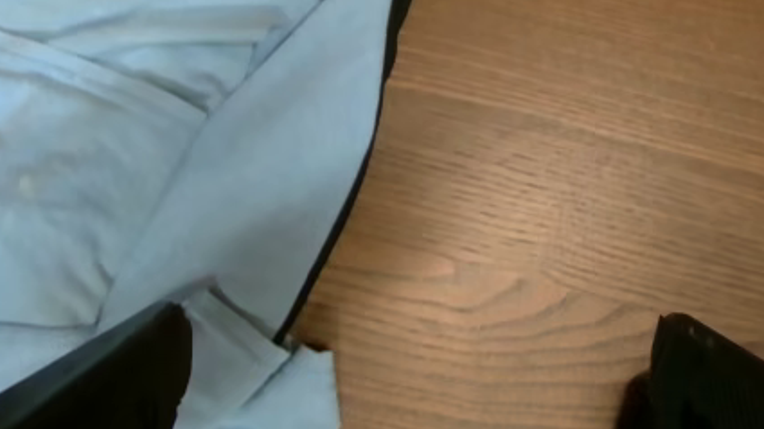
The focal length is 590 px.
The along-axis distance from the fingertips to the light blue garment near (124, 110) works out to 18.6 centimetres.
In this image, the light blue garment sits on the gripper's left.
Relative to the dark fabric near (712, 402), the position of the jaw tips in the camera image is higher.
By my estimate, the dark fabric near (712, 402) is 7.7 centimetres from the camera.
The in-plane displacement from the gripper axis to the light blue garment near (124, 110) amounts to 14.5 centimetres to the left and 4.4 centimetres down.
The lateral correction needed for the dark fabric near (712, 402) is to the right.
